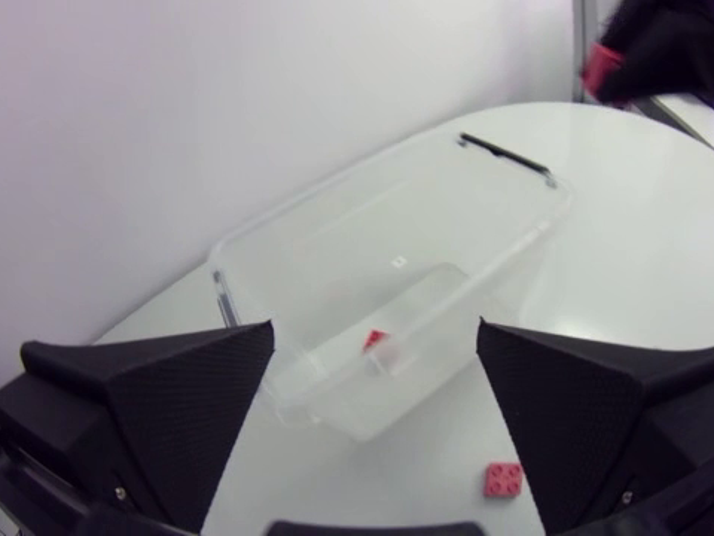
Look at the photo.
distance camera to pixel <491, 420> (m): 0.290
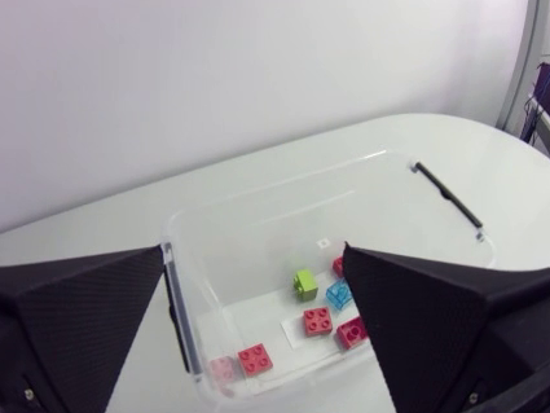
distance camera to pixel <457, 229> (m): 0.262
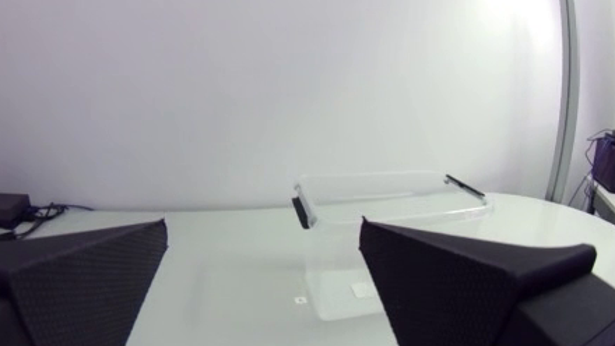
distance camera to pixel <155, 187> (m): 0.741
